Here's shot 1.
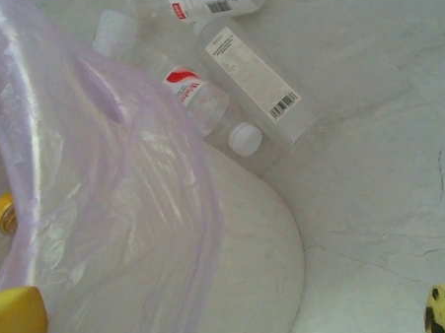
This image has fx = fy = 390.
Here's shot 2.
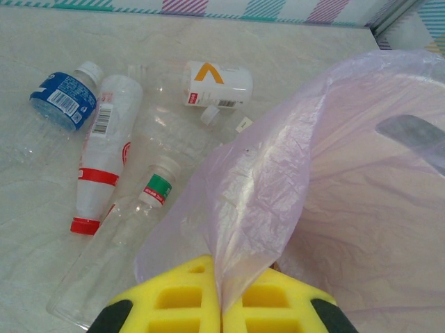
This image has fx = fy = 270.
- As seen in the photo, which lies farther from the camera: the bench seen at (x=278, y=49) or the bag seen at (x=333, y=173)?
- The bench
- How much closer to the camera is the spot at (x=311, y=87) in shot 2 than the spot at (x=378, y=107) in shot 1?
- 26.0 centimeters
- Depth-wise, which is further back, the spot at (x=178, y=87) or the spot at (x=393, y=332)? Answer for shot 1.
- The spot at (x=178, y=87)
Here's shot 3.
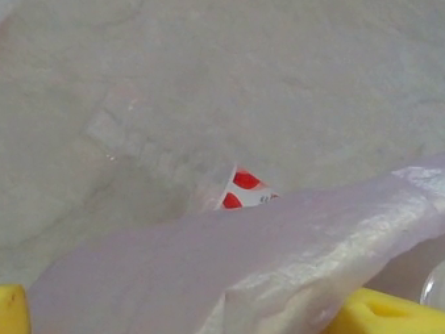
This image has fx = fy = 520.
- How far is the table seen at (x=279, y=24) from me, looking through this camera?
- 54.2 centimeters
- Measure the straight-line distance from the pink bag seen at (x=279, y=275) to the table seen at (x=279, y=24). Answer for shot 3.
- 49.1 centimeters
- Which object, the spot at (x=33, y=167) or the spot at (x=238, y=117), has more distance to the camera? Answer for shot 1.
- The spot at (x=238, y=117)
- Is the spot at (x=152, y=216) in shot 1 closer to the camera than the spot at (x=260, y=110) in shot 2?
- Yes
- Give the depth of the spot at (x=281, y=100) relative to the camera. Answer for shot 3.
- 50.9 centimeters
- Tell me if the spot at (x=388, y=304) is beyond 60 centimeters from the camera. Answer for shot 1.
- No
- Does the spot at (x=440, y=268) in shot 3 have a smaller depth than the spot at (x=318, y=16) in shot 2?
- Yes
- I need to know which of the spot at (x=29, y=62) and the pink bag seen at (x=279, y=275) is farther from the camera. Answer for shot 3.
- The spot at (x=29, y=62)
